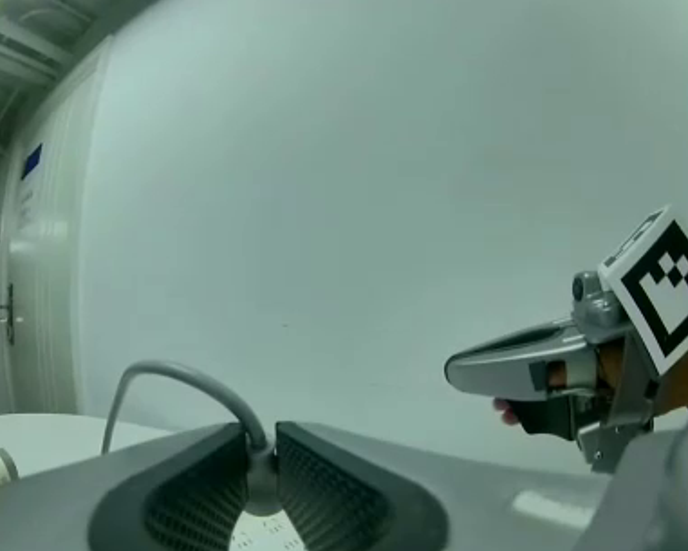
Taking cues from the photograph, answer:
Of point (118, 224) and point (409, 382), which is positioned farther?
point (118, 224)

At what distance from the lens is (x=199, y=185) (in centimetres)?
48.5

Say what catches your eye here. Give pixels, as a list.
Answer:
- plug [255,485]

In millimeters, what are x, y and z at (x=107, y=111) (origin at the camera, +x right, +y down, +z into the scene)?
(-699, -551, 575)

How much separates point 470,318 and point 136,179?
2.474 ft

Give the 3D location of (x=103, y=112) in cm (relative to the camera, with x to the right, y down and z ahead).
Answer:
(-72.1, -55.3, 57.9)

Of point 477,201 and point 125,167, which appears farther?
point 125,167

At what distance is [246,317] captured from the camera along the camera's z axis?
0.452m

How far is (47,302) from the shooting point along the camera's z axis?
0.607m

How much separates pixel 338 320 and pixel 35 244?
1251 mm

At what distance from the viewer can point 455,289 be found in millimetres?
400

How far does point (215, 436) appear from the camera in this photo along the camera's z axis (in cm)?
7.9

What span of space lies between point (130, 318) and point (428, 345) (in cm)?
62.4

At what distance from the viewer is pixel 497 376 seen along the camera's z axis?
0.598 ft

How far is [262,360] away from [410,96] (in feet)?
1.665

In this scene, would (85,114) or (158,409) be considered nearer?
(158,409)

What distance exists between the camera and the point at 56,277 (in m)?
0.594

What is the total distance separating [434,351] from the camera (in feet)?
1.310
